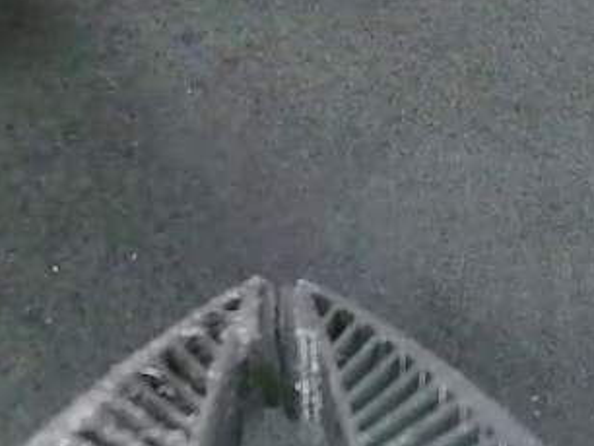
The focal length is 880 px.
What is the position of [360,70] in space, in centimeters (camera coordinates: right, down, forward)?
(1.5, -3.7, 21.0)

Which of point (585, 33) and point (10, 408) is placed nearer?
point (10, 408)

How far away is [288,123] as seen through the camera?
0.665 feet

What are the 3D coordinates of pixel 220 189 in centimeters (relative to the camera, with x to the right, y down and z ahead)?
(-1.7, -0.7, 19.4)

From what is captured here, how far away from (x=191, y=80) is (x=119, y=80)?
0.016 metres

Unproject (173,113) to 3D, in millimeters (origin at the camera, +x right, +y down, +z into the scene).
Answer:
(-28, -25, 201)

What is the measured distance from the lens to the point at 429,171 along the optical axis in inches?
7.91

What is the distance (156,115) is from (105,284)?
0.135 ft

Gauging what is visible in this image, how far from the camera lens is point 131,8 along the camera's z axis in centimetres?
21.2

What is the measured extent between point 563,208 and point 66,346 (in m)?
0.113

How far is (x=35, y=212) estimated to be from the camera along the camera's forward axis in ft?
0.618

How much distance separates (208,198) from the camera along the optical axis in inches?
7.60

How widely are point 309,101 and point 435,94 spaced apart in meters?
0.031

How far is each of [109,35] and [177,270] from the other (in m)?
0.061

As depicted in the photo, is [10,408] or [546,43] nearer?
[10,408]

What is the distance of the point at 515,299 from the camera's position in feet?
0.624

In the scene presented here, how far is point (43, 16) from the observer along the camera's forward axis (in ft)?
0.683

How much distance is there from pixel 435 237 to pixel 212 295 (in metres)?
0.051

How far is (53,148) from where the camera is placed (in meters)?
0.195

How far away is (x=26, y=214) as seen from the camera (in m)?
0.188
